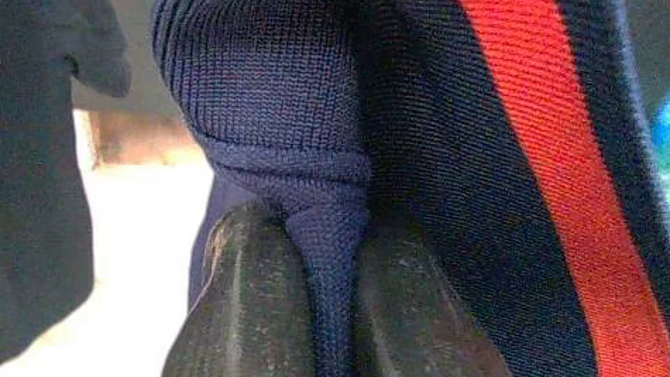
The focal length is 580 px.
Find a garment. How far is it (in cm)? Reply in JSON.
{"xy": [391, 31], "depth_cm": 7.8}
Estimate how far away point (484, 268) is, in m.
0.089
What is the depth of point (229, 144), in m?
0.079
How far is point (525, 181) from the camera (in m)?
0.075
